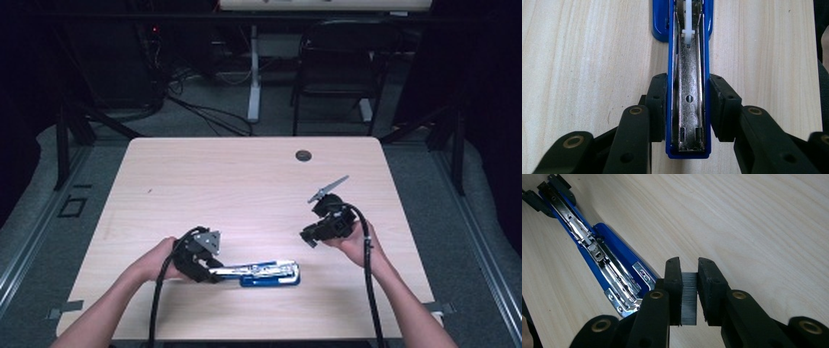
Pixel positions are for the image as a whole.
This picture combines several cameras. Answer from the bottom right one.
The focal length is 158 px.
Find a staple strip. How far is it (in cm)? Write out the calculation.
Position in the image: (688, 299)
Opposite edges: (689, 272), (689, 325)
Size in pixels = 325 - 272 = 53 px
Physical size: about 3.2 cm
Distance from the camera = focal length * physical size / size in pixels = 158 * 3.2 / 53 = 9.5 cm
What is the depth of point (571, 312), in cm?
19.9
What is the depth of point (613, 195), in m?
0.231
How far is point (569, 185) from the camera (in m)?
0.197
